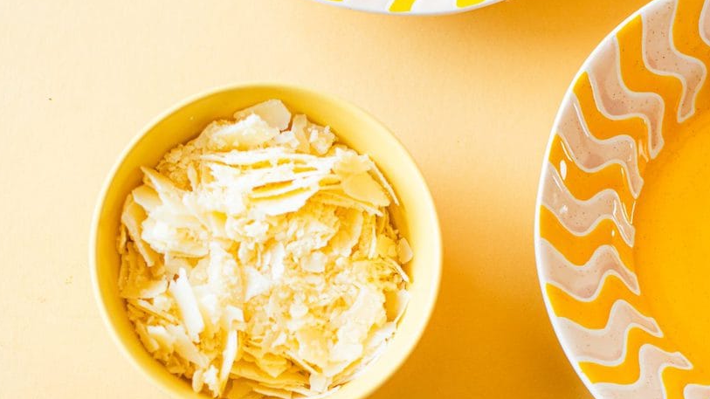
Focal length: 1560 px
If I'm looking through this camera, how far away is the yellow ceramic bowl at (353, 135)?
58 cm
